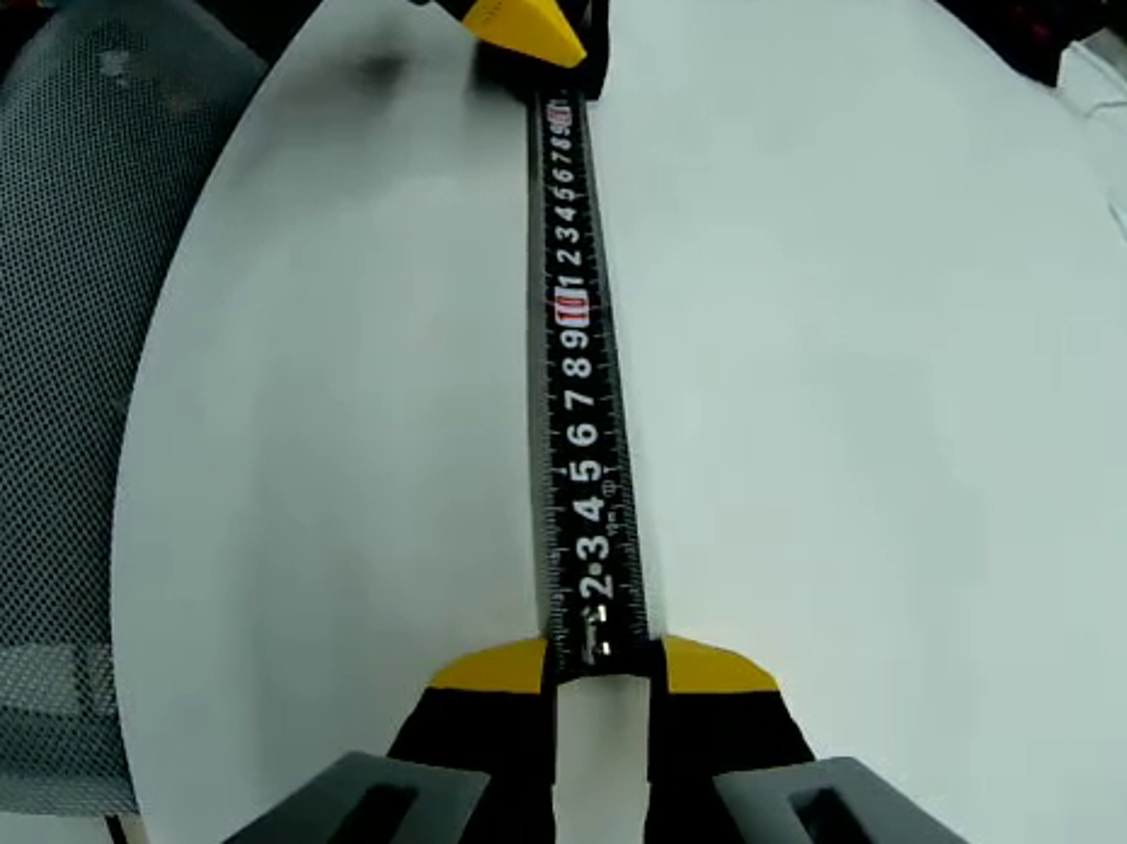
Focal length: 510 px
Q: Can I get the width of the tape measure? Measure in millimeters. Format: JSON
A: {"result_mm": 23}
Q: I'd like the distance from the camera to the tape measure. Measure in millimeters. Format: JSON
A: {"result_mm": 123}
